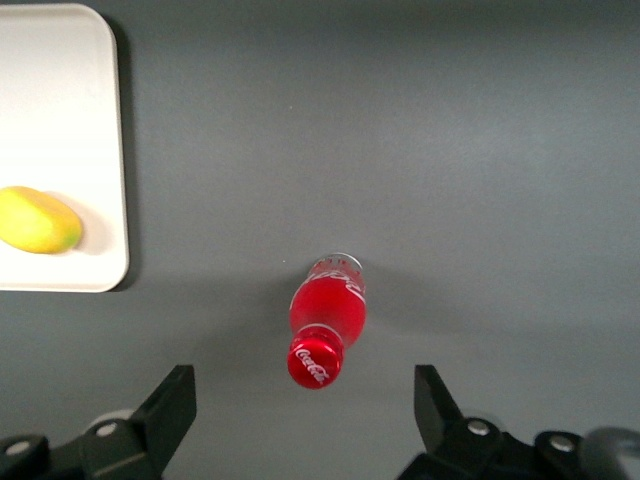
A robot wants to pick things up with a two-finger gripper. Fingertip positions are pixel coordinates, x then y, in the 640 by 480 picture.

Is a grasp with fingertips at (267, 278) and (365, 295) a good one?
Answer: No

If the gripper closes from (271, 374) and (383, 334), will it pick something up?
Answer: Yes

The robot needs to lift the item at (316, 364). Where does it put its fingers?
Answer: [[290, 291], [369, 370]]

